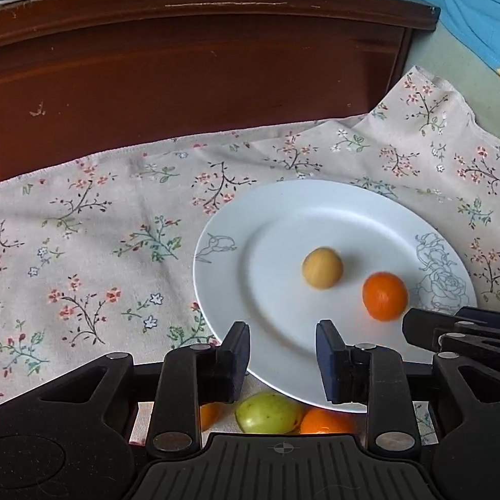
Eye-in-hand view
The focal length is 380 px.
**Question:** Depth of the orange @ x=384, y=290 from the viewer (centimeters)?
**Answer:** Approx. 24.1cm

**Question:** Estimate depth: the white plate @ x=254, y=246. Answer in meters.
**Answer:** Approx. 0.274m

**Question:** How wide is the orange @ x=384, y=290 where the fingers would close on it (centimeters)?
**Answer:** Approx. 3.1cm

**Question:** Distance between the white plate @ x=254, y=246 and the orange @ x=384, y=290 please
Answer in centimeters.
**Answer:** Approx. 9.7cm

